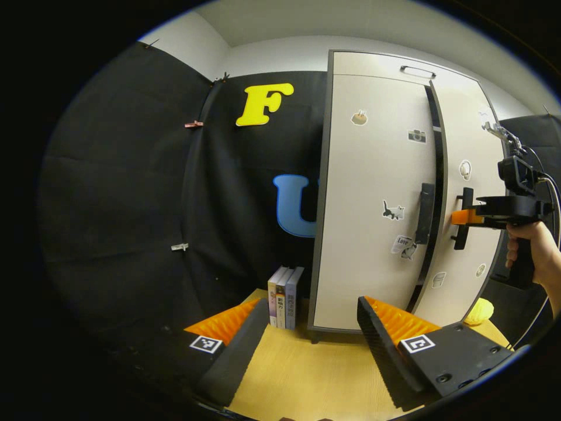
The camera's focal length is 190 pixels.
Input: What depth does the camera see pixel column 317, row 113 at, in cm? Roughly is fine. Number only.
Output: 78
Input: what depth is pixel column 376, row 126 at
(Unit: cm) Roughly is fine. Number only.
Output: 35
Input: Is pixel column 184, row 285 more remote from the camera than pixel column 412, row 126? Write 1 for yes and 0 for no.
Output: 1
Input: What distance separates pixel column 349, row 338 from the camera, in cm? Roughly is fine. Number only.
Output: 50
Input: Pixel column 314, row 154: less than 37 cm from camera? Write 1 for yes and 0 for no.
Output: 0
Input: Need depth of pixel column 191, row 140 from the camera. (Unit: cm) Roughly is fine. Number only.
Output: 87
